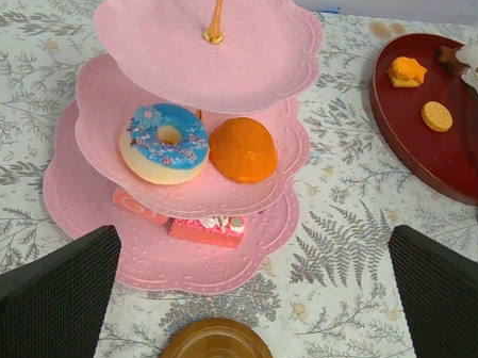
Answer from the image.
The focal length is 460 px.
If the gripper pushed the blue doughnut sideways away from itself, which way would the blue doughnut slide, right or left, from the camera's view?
left

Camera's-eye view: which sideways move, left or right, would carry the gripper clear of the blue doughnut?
right

